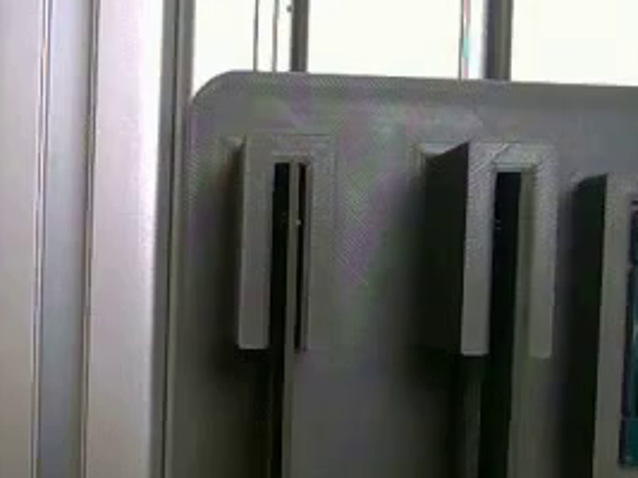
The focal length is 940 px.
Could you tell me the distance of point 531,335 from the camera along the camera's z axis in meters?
0.16

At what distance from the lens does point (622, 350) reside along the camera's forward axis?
17.1 centimetres

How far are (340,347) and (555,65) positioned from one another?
70 millimetres

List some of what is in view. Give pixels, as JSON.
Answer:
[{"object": "ram", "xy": [280, 426]}]

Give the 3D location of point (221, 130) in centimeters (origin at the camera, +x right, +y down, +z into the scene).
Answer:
(-1.8, -2.0, 17.6)

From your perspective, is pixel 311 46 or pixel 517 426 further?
pixel 311 46

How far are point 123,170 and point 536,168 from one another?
0.248 ft

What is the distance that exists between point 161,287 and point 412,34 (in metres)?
0.07

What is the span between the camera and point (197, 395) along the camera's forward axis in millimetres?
175

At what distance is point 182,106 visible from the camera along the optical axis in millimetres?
182

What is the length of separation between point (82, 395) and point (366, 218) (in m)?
0.06

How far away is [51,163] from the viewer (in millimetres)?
179

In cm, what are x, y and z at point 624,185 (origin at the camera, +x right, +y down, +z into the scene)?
(5.3, -0.9, 17.4)

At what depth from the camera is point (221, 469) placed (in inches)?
6.87

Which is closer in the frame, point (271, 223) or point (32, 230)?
point (271, 223)

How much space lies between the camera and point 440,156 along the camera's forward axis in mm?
173

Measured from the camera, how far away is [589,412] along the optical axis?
174mm
